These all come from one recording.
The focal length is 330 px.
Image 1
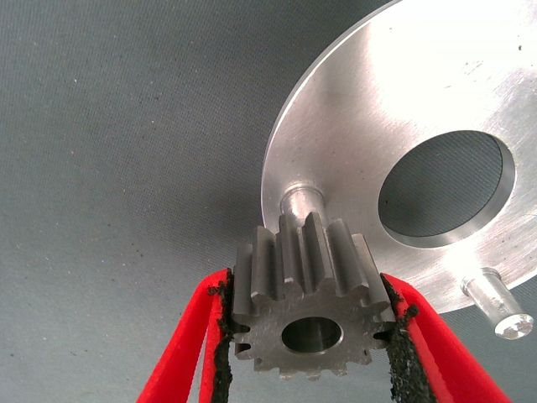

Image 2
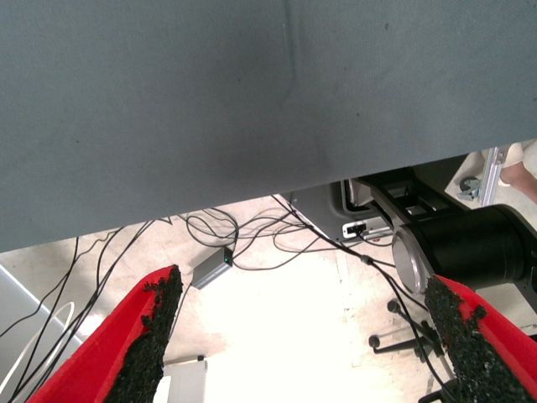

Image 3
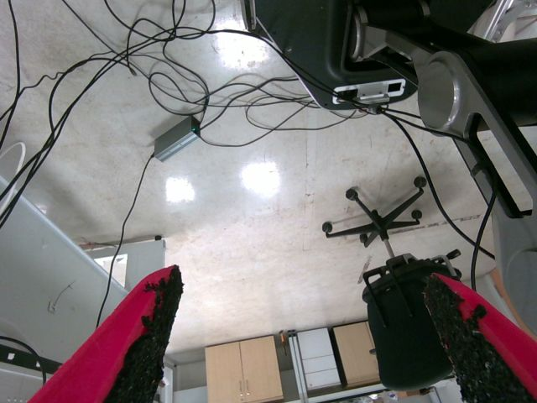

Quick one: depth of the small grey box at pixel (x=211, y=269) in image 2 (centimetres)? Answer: 140.5 cm
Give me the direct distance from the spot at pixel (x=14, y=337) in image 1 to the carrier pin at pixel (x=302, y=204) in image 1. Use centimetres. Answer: 16.6 cm
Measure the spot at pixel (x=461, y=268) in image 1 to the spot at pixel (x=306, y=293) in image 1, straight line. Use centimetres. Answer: 9.7 cm
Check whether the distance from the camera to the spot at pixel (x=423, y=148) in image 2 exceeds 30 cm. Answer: no
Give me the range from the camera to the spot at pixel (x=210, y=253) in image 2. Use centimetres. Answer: 148.6 cm
